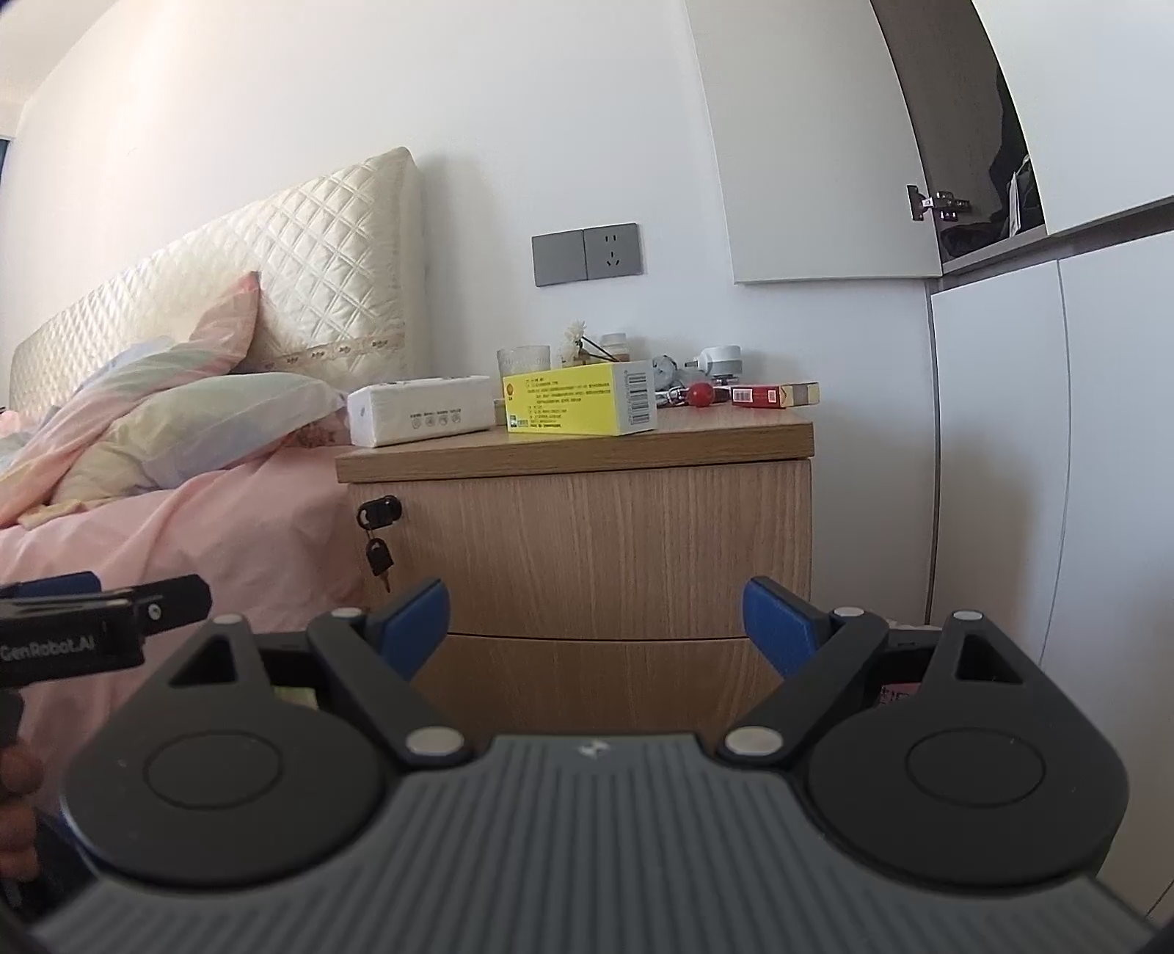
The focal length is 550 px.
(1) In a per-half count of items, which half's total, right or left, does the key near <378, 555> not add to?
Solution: right
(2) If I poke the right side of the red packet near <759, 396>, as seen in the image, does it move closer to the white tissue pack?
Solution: yes
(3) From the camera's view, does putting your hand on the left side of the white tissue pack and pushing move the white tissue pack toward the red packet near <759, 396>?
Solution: yes
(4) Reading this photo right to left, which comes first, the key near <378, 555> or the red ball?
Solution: the red ball
